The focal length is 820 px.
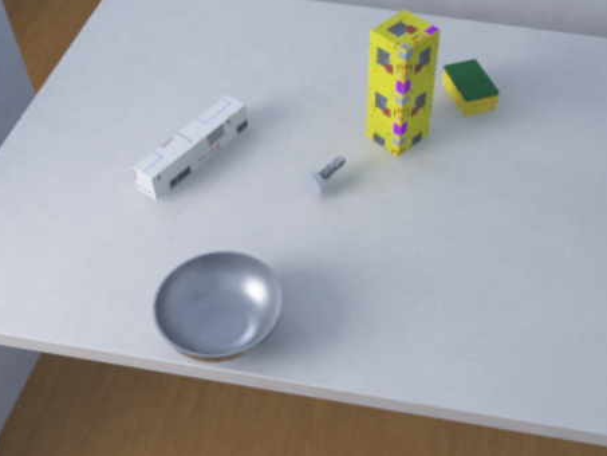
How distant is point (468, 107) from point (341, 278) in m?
0.374

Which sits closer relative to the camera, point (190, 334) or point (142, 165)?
point (190, 334)

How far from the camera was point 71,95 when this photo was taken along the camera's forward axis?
1.323 meters

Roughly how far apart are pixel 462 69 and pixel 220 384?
1.057m

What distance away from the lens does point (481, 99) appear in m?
1.250

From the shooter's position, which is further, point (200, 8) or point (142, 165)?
point (200, 8)

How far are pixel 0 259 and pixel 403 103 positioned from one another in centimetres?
57.5

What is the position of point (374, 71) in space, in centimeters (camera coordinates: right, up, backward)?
(10.0, 21.9, -114.1)

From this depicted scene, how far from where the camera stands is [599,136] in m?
1.233

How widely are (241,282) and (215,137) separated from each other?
10.26 inches

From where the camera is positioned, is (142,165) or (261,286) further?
(142,165)

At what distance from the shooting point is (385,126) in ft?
3.920

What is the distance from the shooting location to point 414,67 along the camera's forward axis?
110.4 cm

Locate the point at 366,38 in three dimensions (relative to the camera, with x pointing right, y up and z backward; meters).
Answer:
(0.109, 0.328, -1.406)

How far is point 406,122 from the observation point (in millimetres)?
1174

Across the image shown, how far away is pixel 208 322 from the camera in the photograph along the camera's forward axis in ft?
3.382

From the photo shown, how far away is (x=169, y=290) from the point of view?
1026 mm
